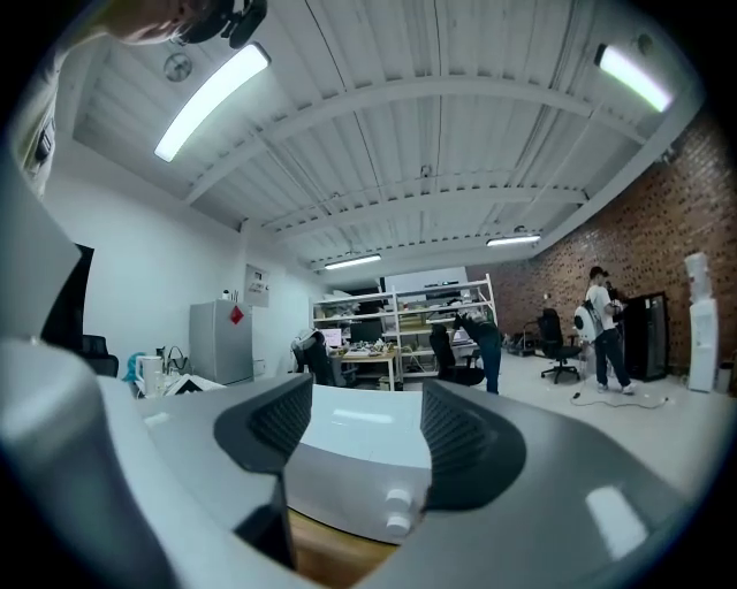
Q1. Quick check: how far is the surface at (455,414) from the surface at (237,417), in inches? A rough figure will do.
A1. Approx. 3 inches

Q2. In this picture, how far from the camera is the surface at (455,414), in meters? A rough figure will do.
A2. Approx. 0.06 meters

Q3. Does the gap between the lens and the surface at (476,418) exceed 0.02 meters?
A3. Yes

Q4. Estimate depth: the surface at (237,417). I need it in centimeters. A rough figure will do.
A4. Approx. 4 centimeters

